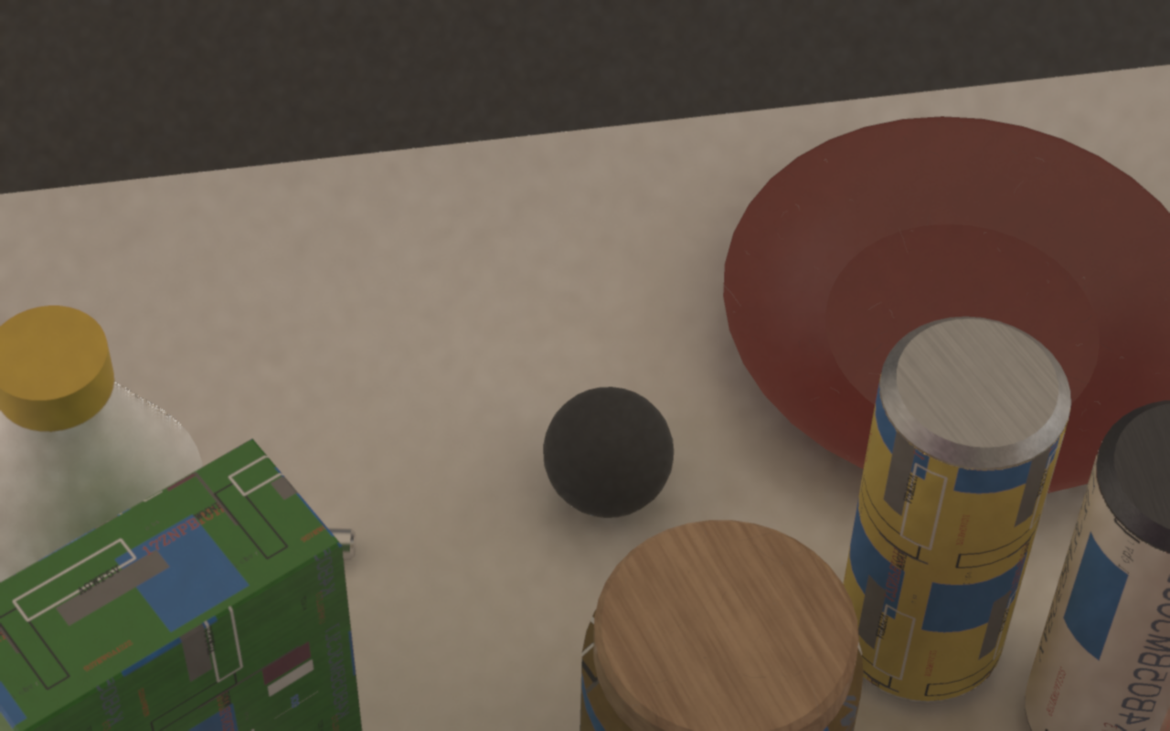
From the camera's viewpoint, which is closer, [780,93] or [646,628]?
[646,628]

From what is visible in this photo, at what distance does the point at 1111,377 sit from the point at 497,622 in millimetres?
229

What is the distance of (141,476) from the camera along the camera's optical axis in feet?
2.099

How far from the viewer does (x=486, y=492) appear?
2.716 feet

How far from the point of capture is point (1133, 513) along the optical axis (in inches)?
26.19

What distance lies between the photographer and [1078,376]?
33.73 inches

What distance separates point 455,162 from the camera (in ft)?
3.013

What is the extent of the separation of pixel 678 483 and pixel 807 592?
143mm

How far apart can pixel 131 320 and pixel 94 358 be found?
0.259 meters

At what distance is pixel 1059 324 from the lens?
0.870m

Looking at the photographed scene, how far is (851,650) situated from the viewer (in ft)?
2.239

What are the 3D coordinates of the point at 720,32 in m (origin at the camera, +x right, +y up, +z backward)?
(0.076, 0.188, -1.403)

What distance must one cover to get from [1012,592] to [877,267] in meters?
0.177

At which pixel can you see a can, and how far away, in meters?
(951, 502), 0.691 meters

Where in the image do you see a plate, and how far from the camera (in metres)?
[948,250], 0.891 metres

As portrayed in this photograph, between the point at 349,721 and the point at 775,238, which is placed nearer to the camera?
the point at 349,721

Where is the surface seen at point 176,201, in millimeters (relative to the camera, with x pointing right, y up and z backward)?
(-148, 60, -904)

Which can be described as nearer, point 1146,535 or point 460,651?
point 1146,535

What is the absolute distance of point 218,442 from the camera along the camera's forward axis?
838mm
